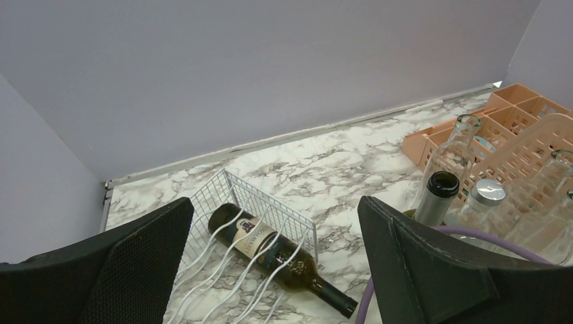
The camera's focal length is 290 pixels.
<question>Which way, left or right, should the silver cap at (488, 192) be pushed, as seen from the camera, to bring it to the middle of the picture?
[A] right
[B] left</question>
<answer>B</answer>
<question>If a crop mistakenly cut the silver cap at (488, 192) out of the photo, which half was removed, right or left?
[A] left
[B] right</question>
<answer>B</answer>
